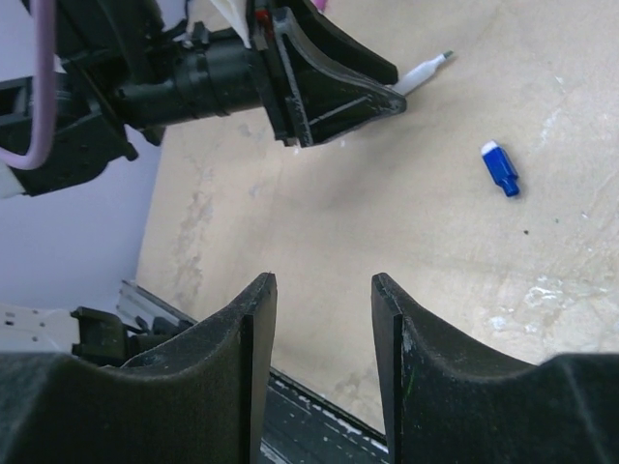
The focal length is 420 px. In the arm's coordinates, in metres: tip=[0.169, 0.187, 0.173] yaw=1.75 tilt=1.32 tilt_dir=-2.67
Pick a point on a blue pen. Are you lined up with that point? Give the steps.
Blue pen: at (495, 157)
Spot straight below the gripper: (521, 315)
Error right in the image ≈ 0.003 m
Error up in the image ≈ 0.101 m
Image right, in the arm's axes = (cos(yaw), sin(yaw)) = (cos(1.75), sin(1.75)) = (-0.178, 0.984)
Image up, in the arm's axes = (-sin(yaw), cos(yaw)) = (-0.984, -0.178)
Move = error right × image right + error up × image up = 0.003 × (-0.178, 0.984) + 0.101 × (-0.984, -0.178) = (-0.100, -0.015) m
Target = tip + move = (0.169, 0.187) + (-0.100, -0.015) = (0.069, 0.172) m
Length of the move = √((-0.100)² + (-0.015)²) = 0.101 m
Lined up (within 0.02 m)? 0.101 ≥ 0.02, so no
